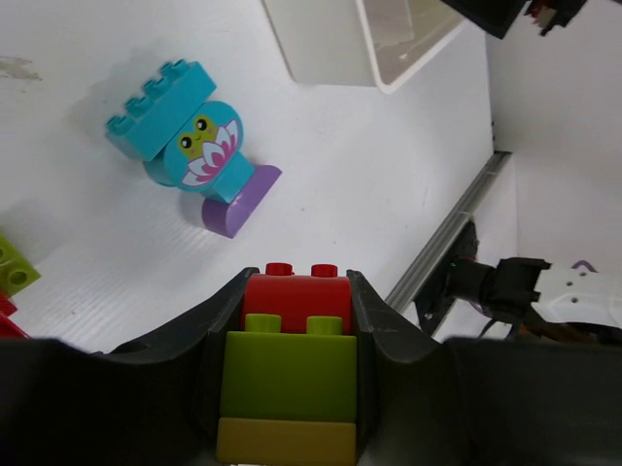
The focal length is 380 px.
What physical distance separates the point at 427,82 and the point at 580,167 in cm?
37.8

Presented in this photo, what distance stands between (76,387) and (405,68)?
280 millimetres

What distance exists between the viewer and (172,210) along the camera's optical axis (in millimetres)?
263

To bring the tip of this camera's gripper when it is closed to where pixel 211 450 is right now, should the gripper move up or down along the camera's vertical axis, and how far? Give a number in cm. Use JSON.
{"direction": "down", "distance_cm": 3.2}

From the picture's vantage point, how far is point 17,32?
0.186 meters

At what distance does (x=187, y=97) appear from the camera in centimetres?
22.2

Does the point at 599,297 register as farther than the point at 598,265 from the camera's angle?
No

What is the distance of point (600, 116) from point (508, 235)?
0.281 m

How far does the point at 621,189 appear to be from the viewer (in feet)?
2.075

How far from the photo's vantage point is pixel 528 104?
24.97 inches

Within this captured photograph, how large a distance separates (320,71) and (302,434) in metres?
0.259

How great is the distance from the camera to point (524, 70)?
604 millimetres

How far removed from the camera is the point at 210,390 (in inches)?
3.24

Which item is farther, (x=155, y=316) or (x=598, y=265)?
(x=598, y=265)

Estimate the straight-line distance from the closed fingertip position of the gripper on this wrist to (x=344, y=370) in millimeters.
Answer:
62

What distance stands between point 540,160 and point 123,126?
711mm

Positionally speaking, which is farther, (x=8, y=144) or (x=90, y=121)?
(x=90, y=121)

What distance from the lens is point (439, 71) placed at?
478 mm

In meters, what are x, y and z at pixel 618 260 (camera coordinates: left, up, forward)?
(-0.586, -0.046, 0.719)

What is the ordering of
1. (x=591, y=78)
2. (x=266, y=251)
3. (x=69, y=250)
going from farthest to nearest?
(x=591, y=78) > (x=266, y=251) > (x=69, y=250)

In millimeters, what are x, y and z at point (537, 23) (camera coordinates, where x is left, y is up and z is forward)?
(-116, 109, 194)

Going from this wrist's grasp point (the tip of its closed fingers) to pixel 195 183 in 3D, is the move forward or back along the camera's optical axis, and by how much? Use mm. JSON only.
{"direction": "forward", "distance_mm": 88}

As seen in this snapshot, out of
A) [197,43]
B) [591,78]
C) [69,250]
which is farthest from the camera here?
[591,78]

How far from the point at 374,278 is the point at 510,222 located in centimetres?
46.9

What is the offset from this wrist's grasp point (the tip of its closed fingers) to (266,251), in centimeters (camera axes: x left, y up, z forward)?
(3.2, 0.3, 18.3)

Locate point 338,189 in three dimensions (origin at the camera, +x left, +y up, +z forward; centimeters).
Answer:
(-2.8, 4.7, 38.4)

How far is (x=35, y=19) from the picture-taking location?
0.623 feet
